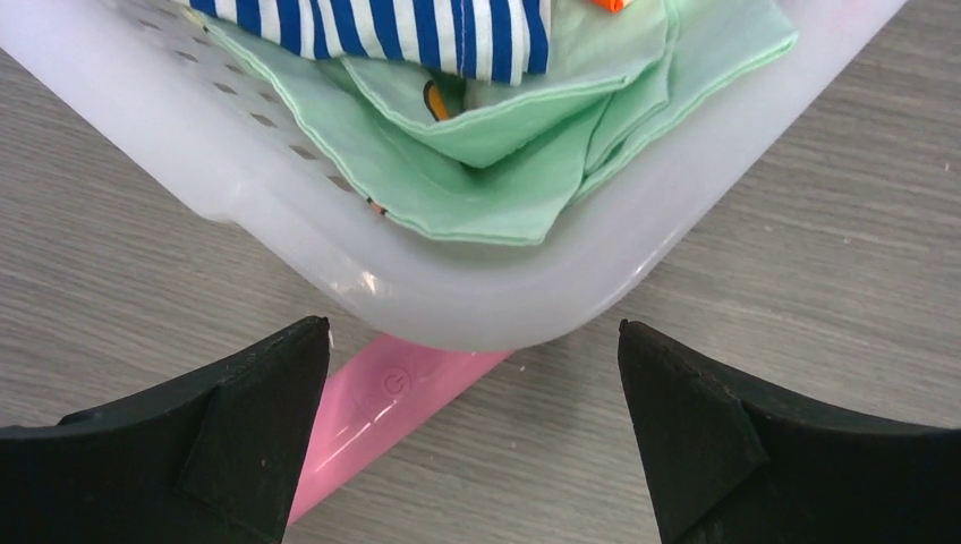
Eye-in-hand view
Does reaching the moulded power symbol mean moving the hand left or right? left
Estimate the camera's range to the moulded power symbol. 15.7 cm
